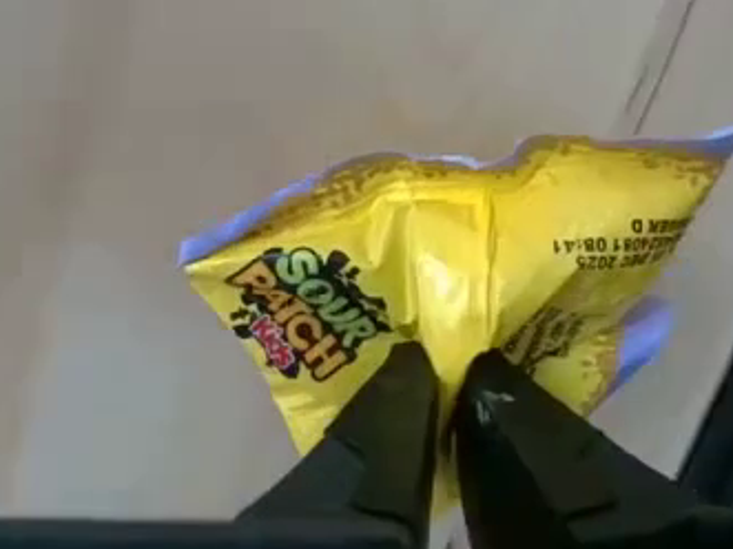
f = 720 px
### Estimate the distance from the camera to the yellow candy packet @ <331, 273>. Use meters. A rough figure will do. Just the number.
0.10

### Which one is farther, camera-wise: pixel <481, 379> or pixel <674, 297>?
pixel <674, 297>

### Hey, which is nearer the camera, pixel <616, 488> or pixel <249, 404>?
pixel <616, 488>

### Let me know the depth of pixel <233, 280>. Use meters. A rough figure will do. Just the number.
0.10

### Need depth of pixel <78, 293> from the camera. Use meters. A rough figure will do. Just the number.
0.12

